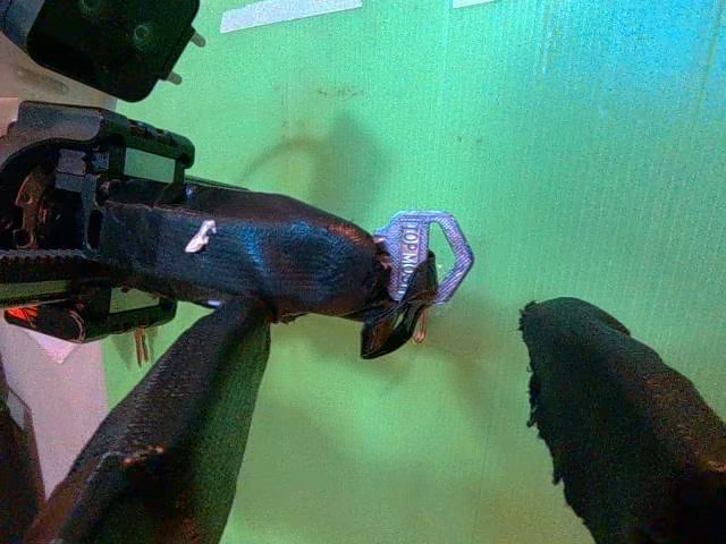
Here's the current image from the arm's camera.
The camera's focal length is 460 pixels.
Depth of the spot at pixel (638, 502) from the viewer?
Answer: Looks like 6.5 cm.
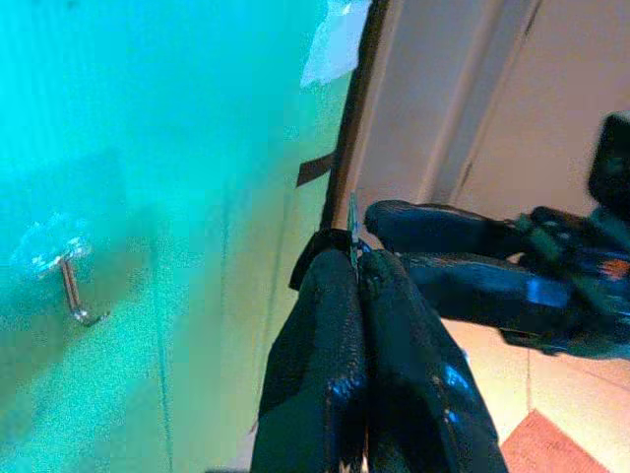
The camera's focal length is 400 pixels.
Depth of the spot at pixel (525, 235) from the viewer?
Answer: Looks like 17.8 cm.
